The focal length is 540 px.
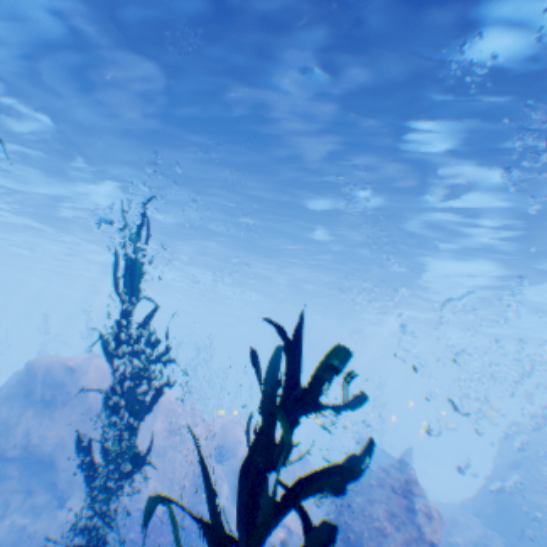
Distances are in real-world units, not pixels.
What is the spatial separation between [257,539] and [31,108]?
669 inches

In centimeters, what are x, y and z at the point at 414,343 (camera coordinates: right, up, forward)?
(1503, -731, 6202)

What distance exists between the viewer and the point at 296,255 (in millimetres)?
30308

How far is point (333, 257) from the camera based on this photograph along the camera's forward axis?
29286mm

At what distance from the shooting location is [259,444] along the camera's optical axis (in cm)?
285

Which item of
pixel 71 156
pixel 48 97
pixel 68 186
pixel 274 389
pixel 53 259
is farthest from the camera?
pixel 53 259

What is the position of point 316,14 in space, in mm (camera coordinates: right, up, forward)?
(796, 5048, 10176)

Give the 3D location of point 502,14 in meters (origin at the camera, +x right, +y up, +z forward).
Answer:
(3.99, 4.62, 9.61)

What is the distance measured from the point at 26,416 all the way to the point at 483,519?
17.8 meters

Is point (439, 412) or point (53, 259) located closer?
point (439, 412)

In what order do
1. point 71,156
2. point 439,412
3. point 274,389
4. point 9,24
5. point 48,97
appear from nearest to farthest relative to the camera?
point 274,389 < point 9,24 < point 48,97 < point 71,156 < point 439,412

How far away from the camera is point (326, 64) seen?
11814mm

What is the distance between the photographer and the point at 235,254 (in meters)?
32.5

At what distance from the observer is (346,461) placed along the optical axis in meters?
2.83

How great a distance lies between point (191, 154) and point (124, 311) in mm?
12651

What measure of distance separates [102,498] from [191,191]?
1740 centimetres

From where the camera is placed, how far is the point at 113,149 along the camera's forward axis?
18.7 meters

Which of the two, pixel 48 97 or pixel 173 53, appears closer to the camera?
pixel 173 53

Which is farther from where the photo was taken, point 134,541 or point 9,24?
point 134,541

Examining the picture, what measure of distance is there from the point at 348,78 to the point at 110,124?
819 cm

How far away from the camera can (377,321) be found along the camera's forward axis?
165ft

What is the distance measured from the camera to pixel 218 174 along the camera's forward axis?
1961cm

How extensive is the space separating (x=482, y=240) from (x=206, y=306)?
4347 cm
